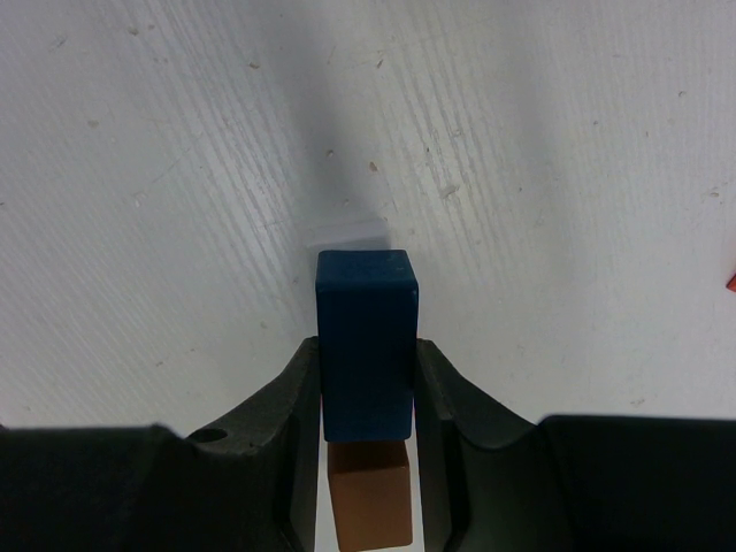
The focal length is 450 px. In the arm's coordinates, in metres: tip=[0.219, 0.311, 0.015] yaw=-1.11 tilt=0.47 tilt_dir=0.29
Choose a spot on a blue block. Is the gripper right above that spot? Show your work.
Blue block: at (366, 334)
Going straight down, the gripper lands at: (373, 337)
Error right in the picture ≈ -0.003 m
Error up in the picture ≈ 0.009 m
Picture right, in the arm's axes = (cos(yaw), sin(yaw)) = (cos(-1.11), sin(-1.11)) = (0.445, -0.896)
Picture up, in the arm's axes = (-sin(yaw), cos(yaw)) = (0.896, 0.445)
Move = error right × picture right + error up × picture up = -0.003 × (0.445, -0.896) + 0.009 × (0.896, 0.445) = (0.007, 0.007) m
Target = tip + move = (0.219, 0.311) + (0.007, 0.007) = (0.226, 0.318) m
Length of the move = √(0.007² + 0.007²) = 0.010 m
Lined up (within 0.02 m)? 0.010 < 0.02, so yes
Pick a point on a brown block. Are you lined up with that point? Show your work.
Brown block: at (368, 506)
Going straight down, the gripper lands at: (373, 337)
Error right in the picture ≈ -0.003 m
Error up in the picture ≈ -0.061 m
Picture right, in the arm's axes = (cos(yaw), sin(yaw)) = (cos(-1.11), sin(-1.11)) = (0.445, -0.896)
Picture up, in the arm's axes = (-sin(yaw), cos(yaw)) = (0.896, 0.445)
Move = error right × picture right + error up × picture up = -0.003 × (0.445, -0.896) + (-0.061) × (0.896, 0.445) = (-0.056, -0.024) m
Target = tip + move = (0.219, 0.311) + (-0.056, -0.024) = (0.163, 0.287) m
Length of the move = √((-0.056)² + (-0.024)²) = 0.061 m
Lined up (within 0.02 m)? 0.061 ≥ 0.02, so no
